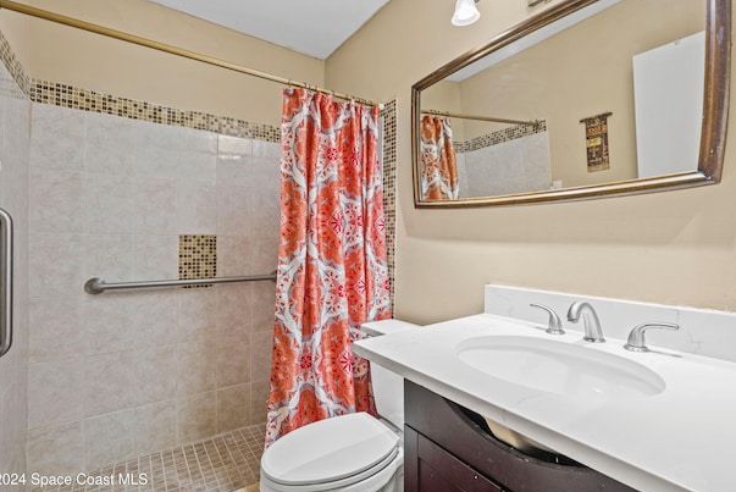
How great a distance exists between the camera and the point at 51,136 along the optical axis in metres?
1.60

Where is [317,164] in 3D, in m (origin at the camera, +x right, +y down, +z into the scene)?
(-0.23, -0.37, 1.58)

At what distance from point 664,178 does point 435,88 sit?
0.96 m

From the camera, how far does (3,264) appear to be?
1.01 metres

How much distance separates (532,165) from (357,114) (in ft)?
2.98

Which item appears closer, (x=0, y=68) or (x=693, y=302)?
(x=693, y=302)

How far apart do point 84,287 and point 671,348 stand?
226cm

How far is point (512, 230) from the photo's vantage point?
1246mm

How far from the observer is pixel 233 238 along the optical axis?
2.06 meters

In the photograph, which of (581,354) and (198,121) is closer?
(581,354)

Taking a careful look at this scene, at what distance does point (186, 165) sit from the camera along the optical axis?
1.91 m

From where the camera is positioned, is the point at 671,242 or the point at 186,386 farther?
the point at 186,386

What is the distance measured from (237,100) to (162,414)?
1816 mm

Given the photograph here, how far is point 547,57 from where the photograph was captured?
112 centimetres

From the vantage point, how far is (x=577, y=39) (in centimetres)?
104

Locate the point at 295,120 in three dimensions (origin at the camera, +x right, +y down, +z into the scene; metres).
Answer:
(-0.32, -0.56, 1.55)

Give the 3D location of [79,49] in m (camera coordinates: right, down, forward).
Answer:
(-1.39, -0.95, 1.69)

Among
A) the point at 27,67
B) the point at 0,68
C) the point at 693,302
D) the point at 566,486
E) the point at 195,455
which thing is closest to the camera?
the point at 566,486

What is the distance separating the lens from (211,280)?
1.91m

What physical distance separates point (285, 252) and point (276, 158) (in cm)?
91

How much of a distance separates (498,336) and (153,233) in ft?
5.71

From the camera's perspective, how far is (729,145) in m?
0.79

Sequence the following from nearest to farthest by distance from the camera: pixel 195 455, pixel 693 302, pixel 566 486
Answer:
pixel 566 486 < pixel 693 302 < pixel 195 455
